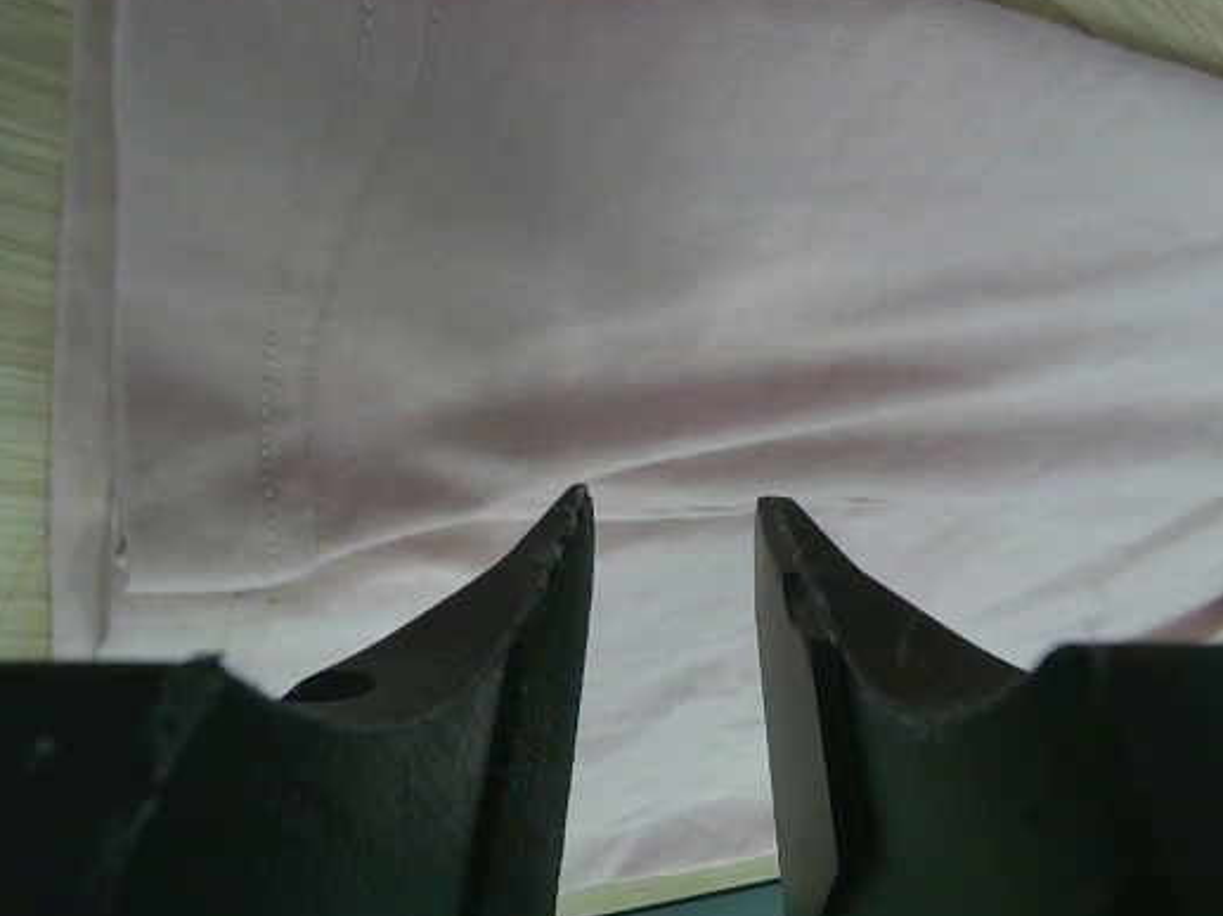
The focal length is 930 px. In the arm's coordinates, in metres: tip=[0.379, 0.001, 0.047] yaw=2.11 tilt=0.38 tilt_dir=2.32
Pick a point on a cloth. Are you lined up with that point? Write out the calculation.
Cloth: pixel (479, 204)
Going straight down, the gripper lands at: (630, 400)
Error right in the picture ≈ -0.020 m
Error up in the picture ≈ 0.049 m
Picture right, in the arm's axes = (cos(yaw), sin(yaw)) = (cos(2.11), sin(2.11)) = (-0.513, 0.858)
Picture up, in the arm's axes = (-sin(yaw), cos(yaw)) = (-0.858, -0.513)
Move = error right * picture right + error up * picture up = -0.020 * (-0.513, 0.858) + 0.049 * (-0.858, -0.513) = (-0.032, -0.042) m
Target = tip + move = (0.379, 0.001) + (-0.032, -0.042) = (0.347, -0.041) m
Length of the move = sqrt((-0.032)^2 + (-0.042)^2) = 0.053 m
Lined up (within 0.02 m)? 0.053 >= 0.02, so no
